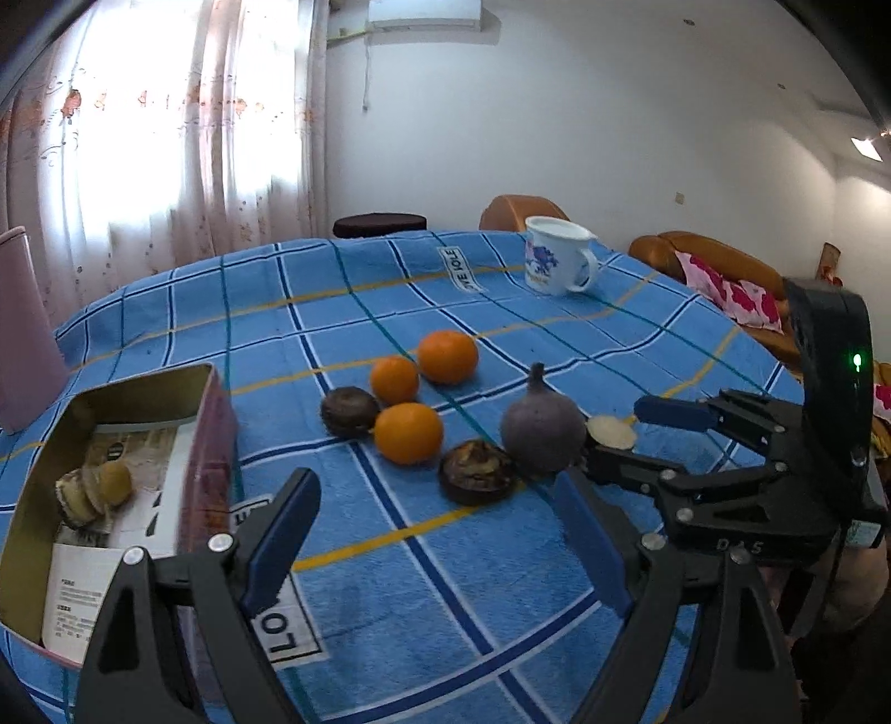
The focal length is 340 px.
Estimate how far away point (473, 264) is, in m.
0.468
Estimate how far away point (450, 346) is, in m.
0.252
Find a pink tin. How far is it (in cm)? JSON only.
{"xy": [206, 446], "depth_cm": 14.8}
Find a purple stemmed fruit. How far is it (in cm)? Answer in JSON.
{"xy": [543, 432], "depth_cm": 17.0}
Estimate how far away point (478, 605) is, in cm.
12.4
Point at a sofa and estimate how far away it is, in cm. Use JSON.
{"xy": [719, 273], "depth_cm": 184.8}
